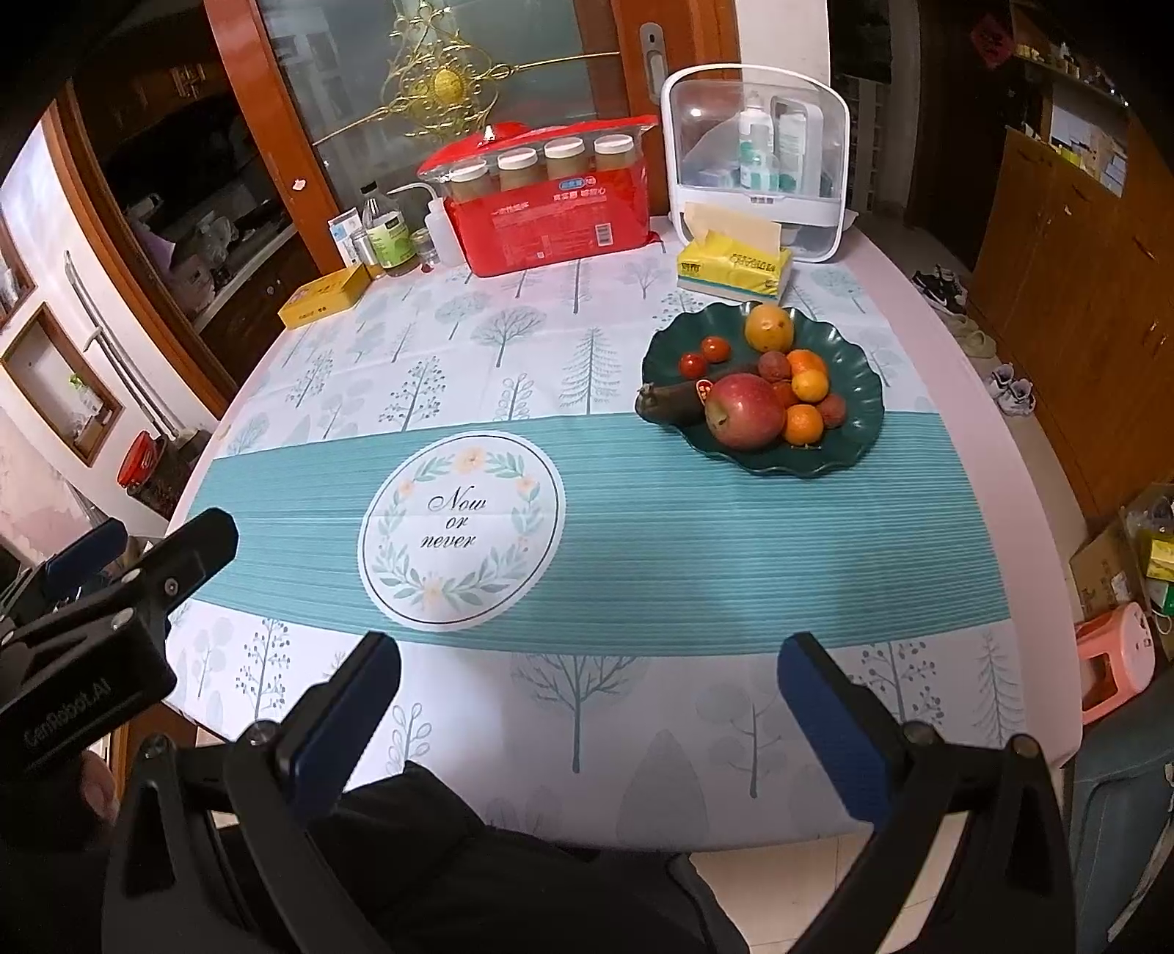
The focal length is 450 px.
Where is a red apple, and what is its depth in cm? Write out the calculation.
Location: (743, 412)
Opposite edges: (724, 377), (761, 447)
Size in the image = √((761 − 724)² + (447 − 377)²) = 79 px
True size ≈ 6.3 cm
Distance from the camera = focal length × true size / size in the image = 450 × 6.3 / 79 = 35.9 cm
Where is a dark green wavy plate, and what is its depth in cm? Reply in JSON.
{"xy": [850, 372], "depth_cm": 39.5}
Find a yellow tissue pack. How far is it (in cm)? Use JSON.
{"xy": [715, 263], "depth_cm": 47.9}
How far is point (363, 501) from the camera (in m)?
0.42
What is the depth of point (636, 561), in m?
0.34
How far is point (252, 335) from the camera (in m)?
1.26
